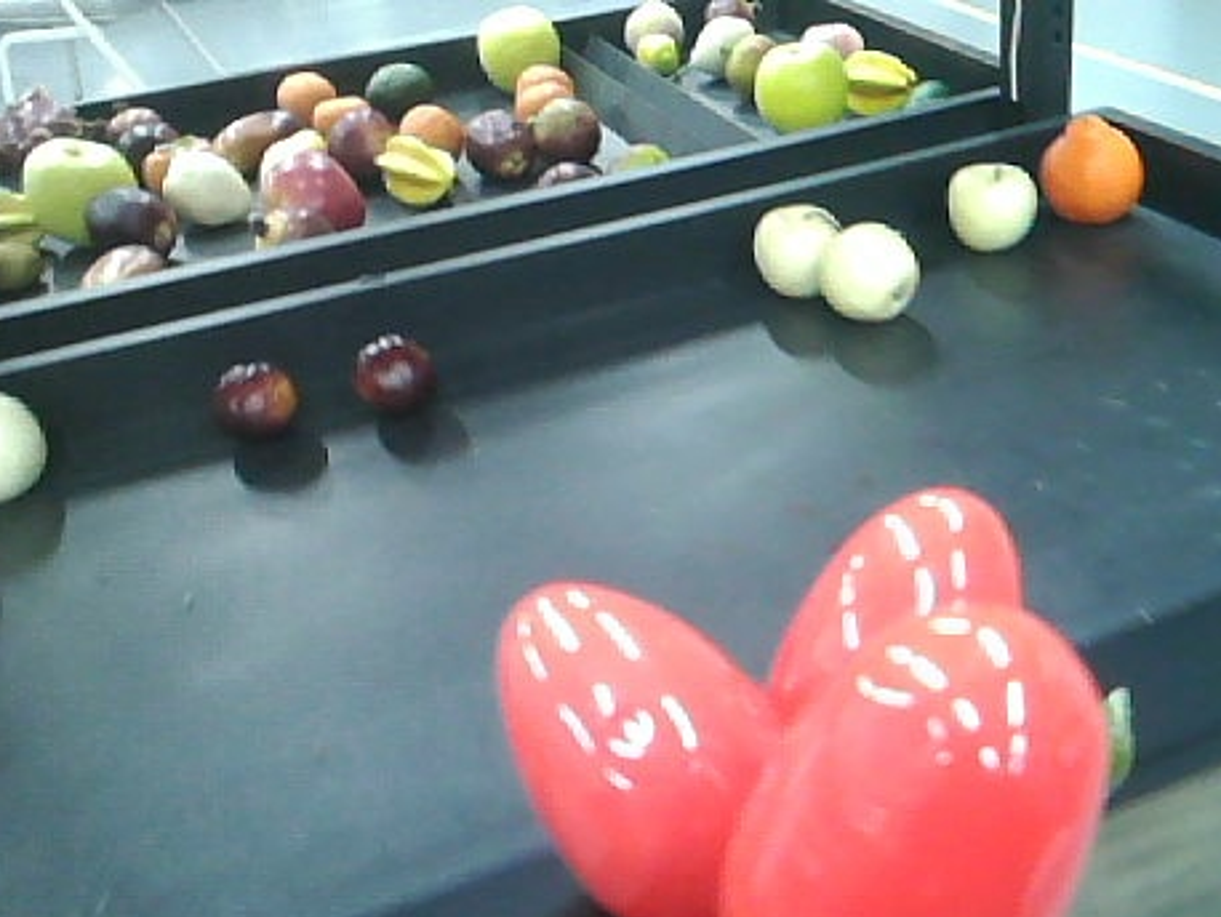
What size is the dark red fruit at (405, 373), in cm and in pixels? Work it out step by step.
Real span ≈ 6.0 cm
Edge pixels: (355, 373), (435, 373)
Span in pixels = 435 - 355 = 80 px
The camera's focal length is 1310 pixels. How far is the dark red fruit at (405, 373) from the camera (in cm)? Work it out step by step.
Depth = focal length · real span / span in pixels = 1310 · 6.0 / 80 = 98.2 cm
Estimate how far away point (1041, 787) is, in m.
0.088
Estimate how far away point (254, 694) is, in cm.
78.6
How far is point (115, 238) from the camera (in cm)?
135.0
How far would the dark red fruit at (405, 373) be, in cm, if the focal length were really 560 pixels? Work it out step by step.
Depth = focal length · real span / span in pixels = 560 · 6.0 / 80 = 42.0 cm
